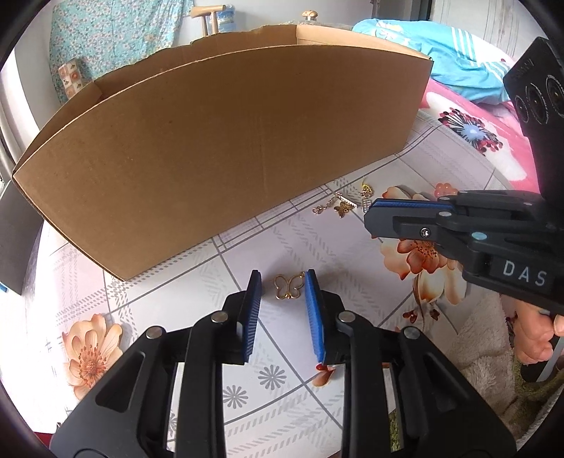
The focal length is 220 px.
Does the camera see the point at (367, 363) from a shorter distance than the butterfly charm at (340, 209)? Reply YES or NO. YES
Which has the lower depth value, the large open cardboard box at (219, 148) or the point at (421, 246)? The large open cardboard box at (219, 148)
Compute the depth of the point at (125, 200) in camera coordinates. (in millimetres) 83 millimetres
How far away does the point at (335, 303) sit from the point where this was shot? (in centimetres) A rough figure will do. 9 centimetres
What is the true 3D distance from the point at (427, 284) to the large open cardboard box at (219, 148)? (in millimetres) 156 millimetres
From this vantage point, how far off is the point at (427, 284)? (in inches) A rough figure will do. 5 inches
